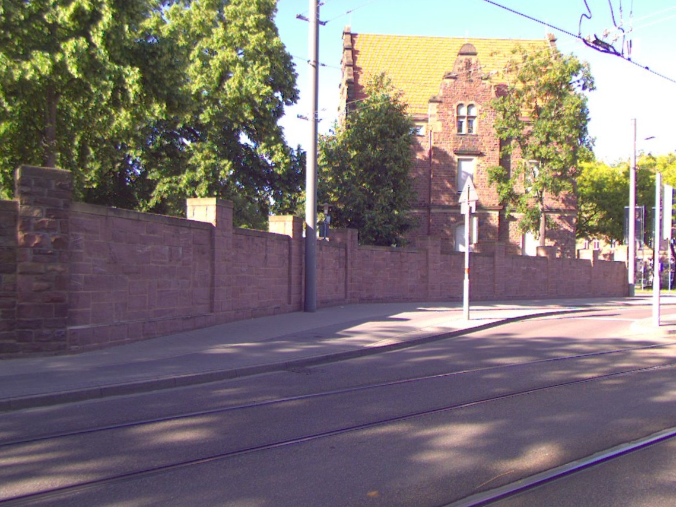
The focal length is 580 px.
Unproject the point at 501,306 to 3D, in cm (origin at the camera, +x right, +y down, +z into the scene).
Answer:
(579, 180, 2092)

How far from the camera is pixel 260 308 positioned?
14.9m

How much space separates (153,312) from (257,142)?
2223 cm

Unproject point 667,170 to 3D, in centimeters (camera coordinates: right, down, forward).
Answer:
(3054, -734, 5556)

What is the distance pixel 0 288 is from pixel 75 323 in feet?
3.81

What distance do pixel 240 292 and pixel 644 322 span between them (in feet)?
34.5

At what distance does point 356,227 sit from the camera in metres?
26.8

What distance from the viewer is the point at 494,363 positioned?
9634 mm

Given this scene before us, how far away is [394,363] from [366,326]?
388cm

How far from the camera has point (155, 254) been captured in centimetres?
1100

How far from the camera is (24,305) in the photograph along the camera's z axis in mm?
8559

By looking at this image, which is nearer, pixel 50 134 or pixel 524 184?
pixel 50 134

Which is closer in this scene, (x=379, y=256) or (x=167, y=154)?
(x=379, y=256)

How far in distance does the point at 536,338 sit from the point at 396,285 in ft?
35.2

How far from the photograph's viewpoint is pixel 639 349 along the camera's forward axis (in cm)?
1151

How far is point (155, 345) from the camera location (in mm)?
9557

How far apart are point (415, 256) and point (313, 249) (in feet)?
22.0

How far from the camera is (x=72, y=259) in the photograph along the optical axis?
912 cm

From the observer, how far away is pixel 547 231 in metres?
45.1

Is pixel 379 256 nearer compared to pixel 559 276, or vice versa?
pixel 379 256

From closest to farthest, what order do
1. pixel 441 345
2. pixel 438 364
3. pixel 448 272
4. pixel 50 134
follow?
pixel 438 364 → pixel 441 345 → pixel 50 134 → pixel 448 272

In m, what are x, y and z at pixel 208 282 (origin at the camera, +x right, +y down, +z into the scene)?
(-2.87, 0.62, 12.80)

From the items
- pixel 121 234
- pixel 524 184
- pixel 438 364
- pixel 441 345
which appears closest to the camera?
pixel 438 364
